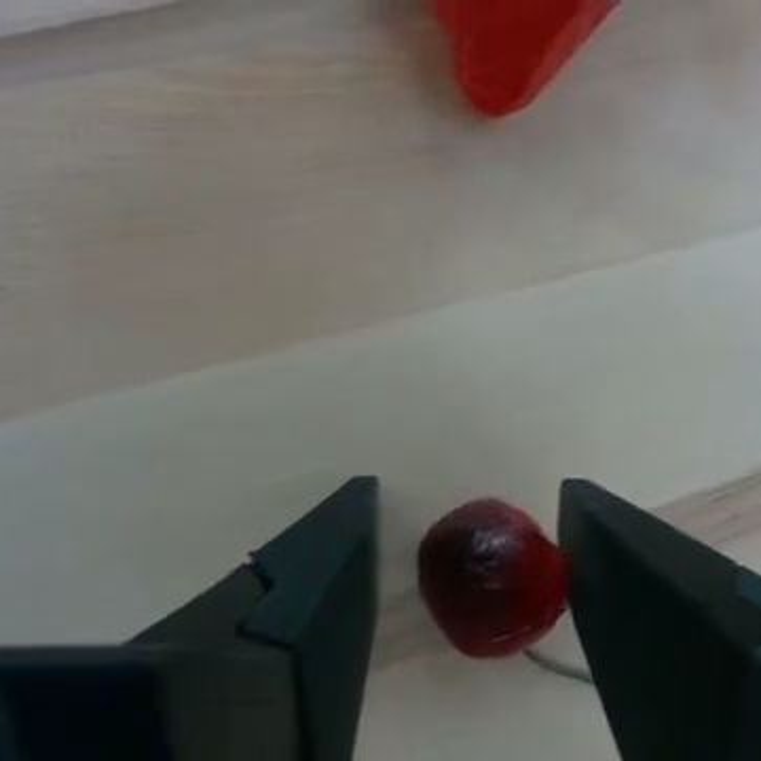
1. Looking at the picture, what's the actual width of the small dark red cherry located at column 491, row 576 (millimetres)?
21mm.
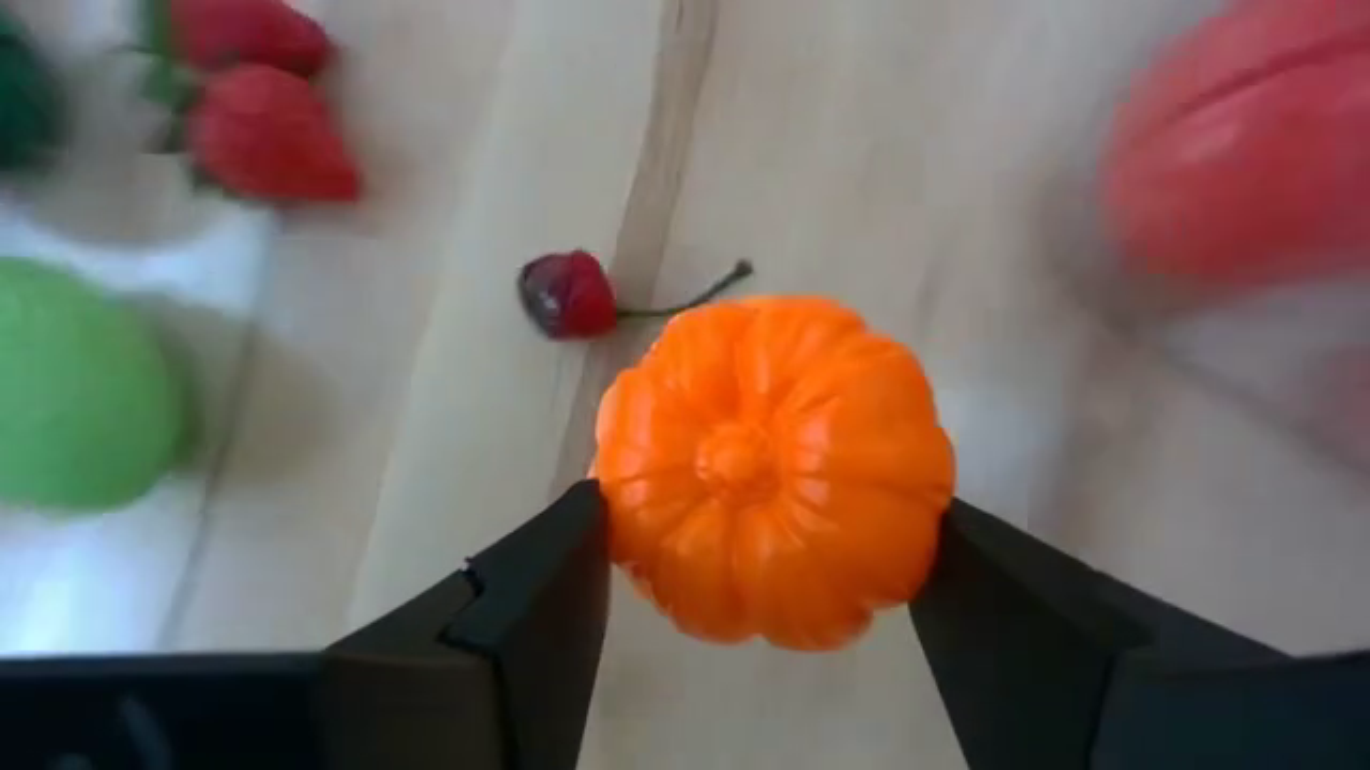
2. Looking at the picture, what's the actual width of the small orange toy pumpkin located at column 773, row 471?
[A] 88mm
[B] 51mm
B
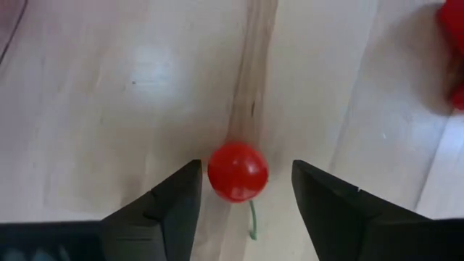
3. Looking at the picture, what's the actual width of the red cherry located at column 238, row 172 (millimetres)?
25mm.
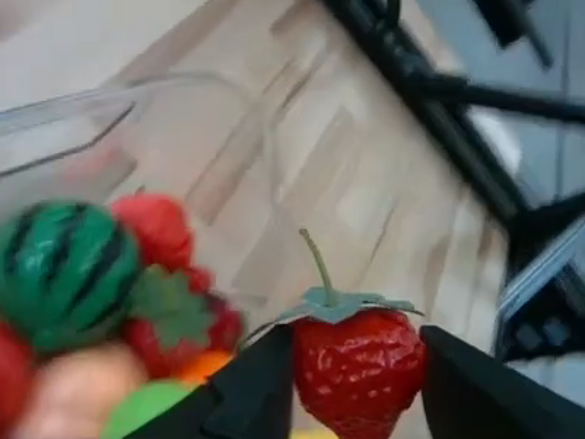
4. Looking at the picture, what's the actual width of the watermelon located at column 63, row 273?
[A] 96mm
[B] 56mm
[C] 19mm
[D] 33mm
B
